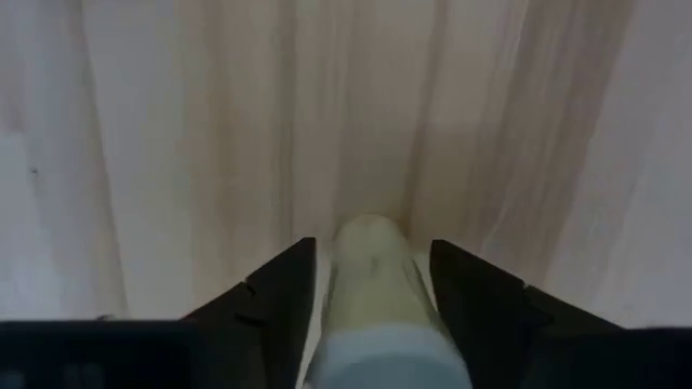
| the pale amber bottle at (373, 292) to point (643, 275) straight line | 95 millimetres |
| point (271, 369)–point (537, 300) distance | 52 millimetres |
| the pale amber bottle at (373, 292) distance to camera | 73 millimetres |
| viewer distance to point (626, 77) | 91 millimetres |
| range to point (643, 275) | 109 millimetres |
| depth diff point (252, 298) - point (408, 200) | -33 millimetres |
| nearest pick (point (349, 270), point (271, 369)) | point (271, 369) |
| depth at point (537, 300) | 67 millimetres |
